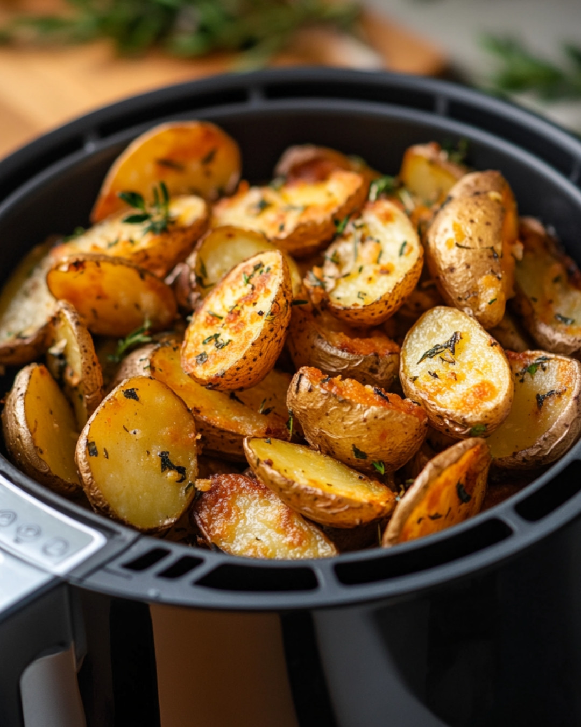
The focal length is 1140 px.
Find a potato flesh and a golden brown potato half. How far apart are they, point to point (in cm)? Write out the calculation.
Potato flesh: pixel (139, 455), depth: about 38.3 cm
Golden brown potato half: pixel (475, 246), depth: about 40.5 cm
Difference across the image: about 13.7 cm
Depth difference = 40.5 - 38.3 = 2.2 cm
Straight-line distance = sqrt(difference across the image^2 + depth difference^2) = sqrt(13.7^2 + 2.2^2) = 13.9 cm
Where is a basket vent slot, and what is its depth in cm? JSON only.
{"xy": [423, 556], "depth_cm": 34.0}
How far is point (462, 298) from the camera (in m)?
0.403
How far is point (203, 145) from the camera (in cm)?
49.3
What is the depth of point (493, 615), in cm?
34.7
